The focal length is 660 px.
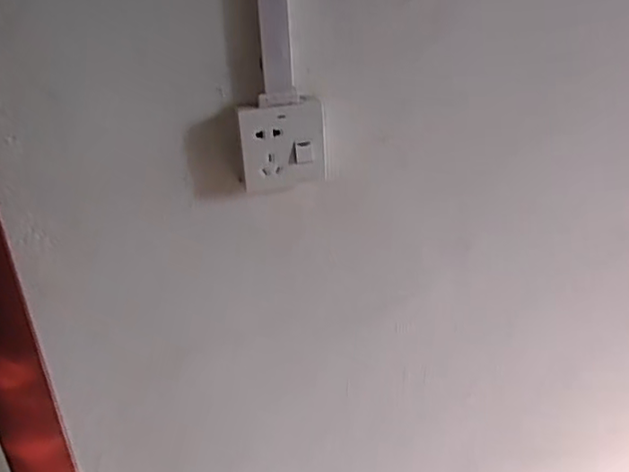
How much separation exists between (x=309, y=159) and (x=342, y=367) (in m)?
0.352

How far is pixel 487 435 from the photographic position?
1.047m

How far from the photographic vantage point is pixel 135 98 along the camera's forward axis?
61.3cm

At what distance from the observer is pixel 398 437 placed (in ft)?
3.289

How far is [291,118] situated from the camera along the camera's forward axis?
64.7cm

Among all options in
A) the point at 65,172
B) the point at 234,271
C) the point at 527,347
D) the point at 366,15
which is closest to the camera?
the point at 366,15

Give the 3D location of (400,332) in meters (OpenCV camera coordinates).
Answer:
(0.116, 0.130, 0.897)

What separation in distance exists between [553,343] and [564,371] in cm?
7.2

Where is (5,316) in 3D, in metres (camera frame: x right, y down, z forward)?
(-0.316, 0.082, 0.680)

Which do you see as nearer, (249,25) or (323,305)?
(249,25)

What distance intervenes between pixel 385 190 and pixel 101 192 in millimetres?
312

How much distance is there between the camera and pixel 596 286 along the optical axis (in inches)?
38.21

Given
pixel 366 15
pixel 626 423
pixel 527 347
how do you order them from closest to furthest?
1. pixel 366 15
2. pixel 527 347
3. pixel 626 423

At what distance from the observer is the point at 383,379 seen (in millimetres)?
940

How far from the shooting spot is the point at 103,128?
2.032ft

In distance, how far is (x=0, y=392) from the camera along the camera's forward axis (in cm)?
70.2

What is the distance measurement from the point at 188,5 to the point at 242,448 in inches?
23.84

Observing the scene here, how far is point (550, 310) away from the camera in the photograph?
0.977m

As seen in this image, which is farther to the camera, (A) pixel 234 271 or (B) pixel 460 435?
(B) pixel 460 435

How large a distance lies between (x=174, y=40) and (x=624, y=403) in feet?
3.065

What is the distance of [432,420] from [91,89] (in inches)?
27.11

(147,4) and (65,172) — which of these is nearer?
(147,4)

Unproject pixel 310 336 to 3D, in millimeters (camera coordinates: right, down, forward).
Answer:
(-6, 130, 863)
